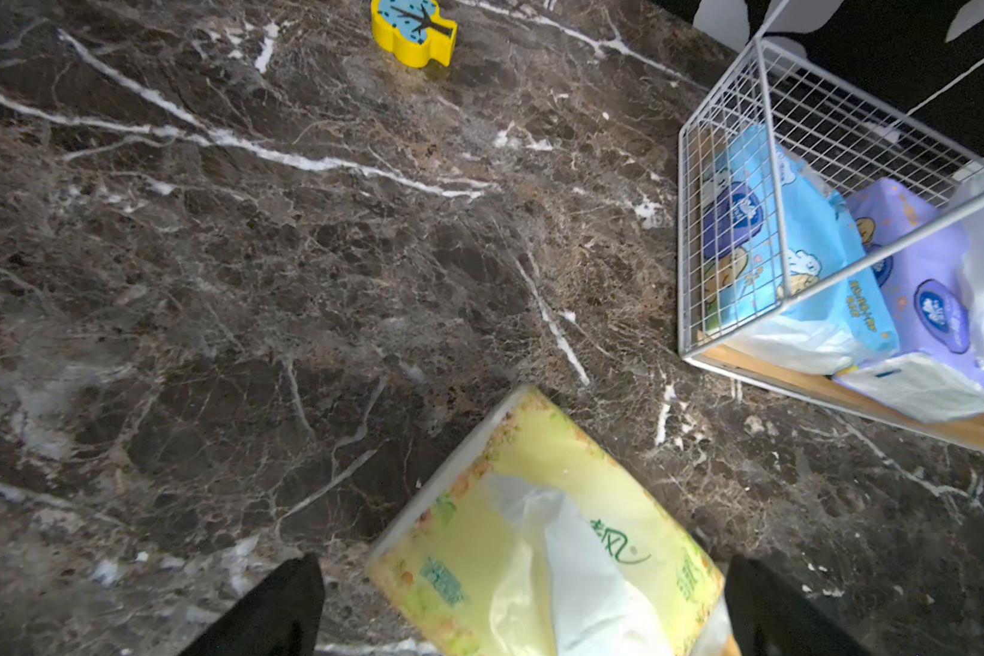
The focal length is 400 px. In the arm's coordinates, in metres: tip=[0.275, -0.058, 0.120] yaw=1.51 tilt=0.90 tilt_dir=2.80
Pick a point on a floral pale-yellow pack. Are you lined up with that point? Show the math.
Floral pale-yellow pack: pixel (545, 548)
Going straight down, the gripper lands at: (480, 560)
Offset right in the picture ≈ 0.022 m
Offset up in the picture ≈ 0.004 m
Picture right, in the arm's axes = (cos(yaw), sin(yaw)) = (cos(1.51), sin(1.51)) = (0.061, 0.998)
Picture up, in the arm's axes = (-sin(yaw), cos(yaw)) = (-0.998, 0.061)
Move = offset right × picture right + offset up × picture up = 0.022 × (0.061, 0.998) + 0.004 × (-0.998, 0.061) = (-0.003, 0.022) m
Goal = tip + move = (0.275, -0.058) + (-0.003, 0.022) = (0.272, -0.036) m
Distance to move = √((-0.003)² + 0.022²) = 0.022 m
Lined up (within 0.02 m)? 0.022 ≥ 0.02, so no
